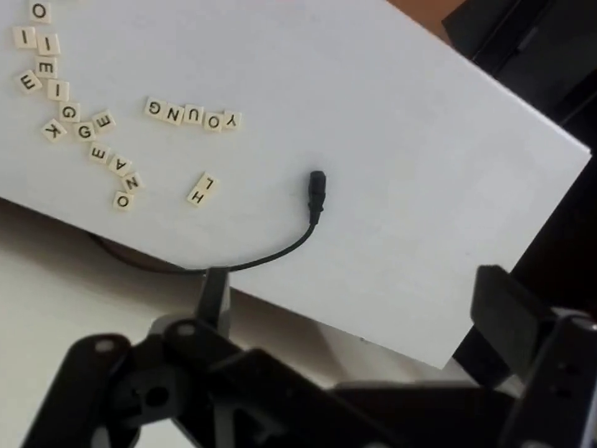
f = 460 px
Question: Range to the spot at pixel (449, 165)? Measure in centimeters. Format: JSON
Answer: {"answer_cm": 57.5}

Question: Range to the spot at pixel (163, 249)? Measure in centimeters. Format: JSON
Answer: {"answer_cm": 51.2}

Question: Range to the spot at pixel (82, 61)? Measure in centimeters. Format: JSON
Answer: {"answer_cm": 42.6}

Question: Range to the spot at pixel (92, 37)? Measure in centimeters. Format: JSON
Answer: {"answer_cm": 42.2}

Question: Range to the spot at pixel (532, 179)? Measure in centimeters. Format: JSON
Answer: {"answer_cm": 61.5}

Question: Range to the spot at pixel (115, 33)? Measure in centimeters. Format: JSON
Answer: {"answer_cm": 42.6}

